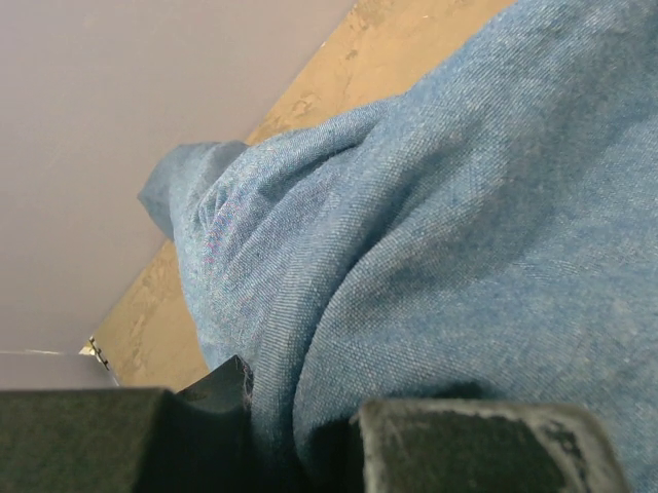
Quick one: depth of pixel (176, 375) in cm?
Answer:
Around 65.3 cm.
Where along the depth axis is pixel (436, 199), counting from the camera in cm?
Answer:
Around 7.8 cm.
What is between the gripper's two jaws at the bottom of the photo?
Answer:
Part of the blue fabric
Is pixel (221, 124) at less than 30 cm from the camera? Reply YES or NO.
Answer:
NO.
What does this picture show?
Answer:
A close-up of bunched blue denim-like fabric at the dark jaws of a gripper, with a tan surface and a plain grayish area behind it.
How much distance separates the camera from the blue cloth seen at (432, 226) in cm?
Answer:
Somewhere near 7.5 cm.
